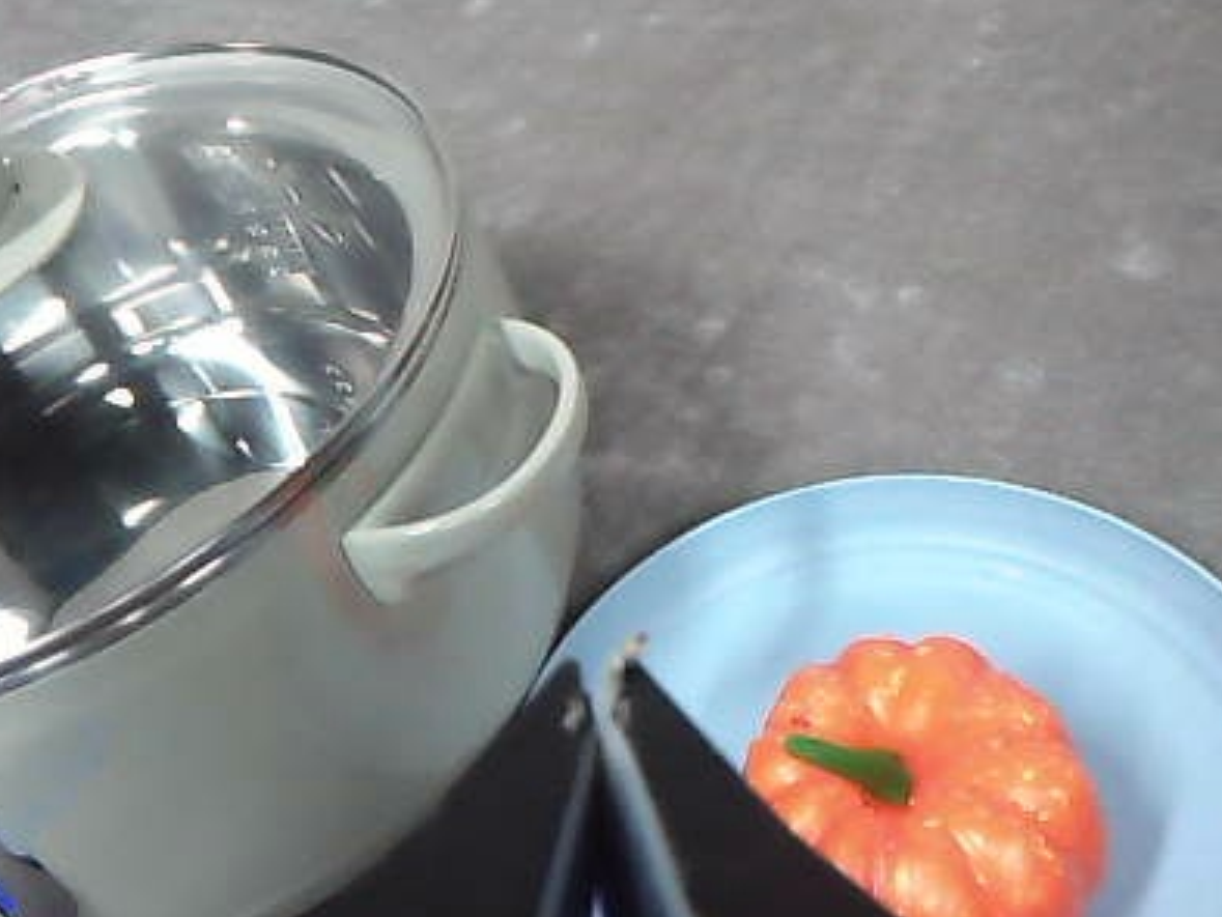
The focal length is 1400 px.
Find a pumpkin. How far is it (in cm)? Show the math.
Pixel: (909, 760)
Edge pixels: (805, 668), (1083, 903)
Span in the image = sqrt((1083 - 805)^2 + (903 - 668)^2) = 364 px
Actual span: about 7.6 cm
Distance from the camera = focal length * actual span / span in the image = 1400 * 7.6 / 364 = 29.2 cm
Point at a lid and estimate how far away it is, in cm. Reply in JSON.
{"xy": [54, 331], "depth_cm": 44.4}
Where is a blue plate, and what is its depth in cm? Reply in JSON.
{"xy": [1201, 725], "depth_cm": 34.8}
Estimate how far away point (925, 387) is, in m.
0.454
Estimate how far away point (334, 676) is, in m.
0.314
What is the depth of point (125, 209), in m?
0.439
